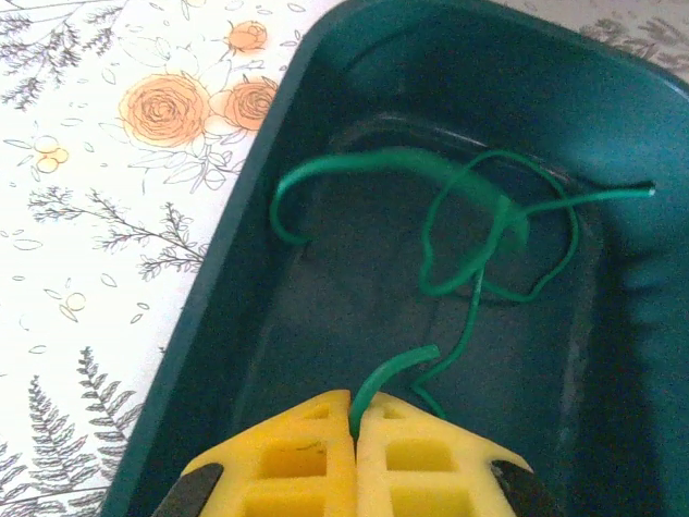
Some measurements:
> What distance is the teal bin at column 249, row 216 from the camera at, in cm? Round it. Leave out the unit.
12
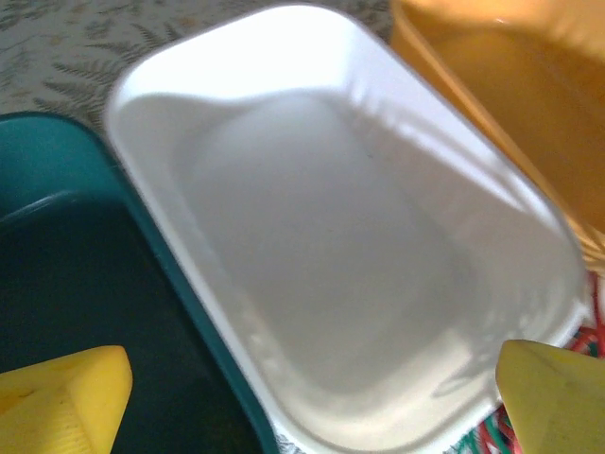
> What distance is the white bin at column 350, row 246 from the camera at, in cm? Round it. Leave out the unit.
23
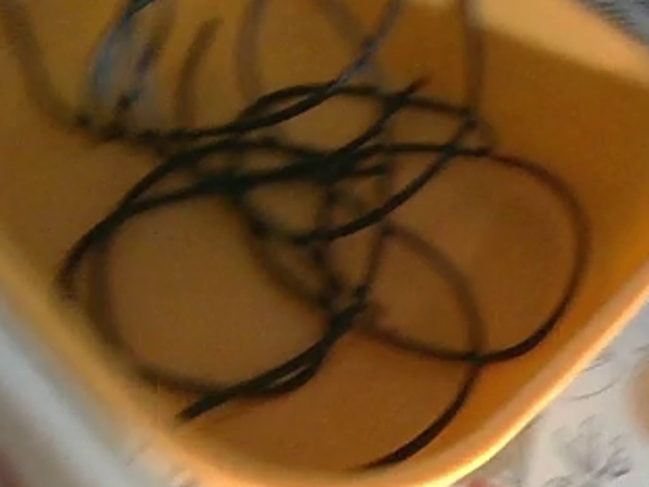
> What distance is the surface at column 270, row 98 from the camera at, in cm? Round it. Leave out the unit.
28
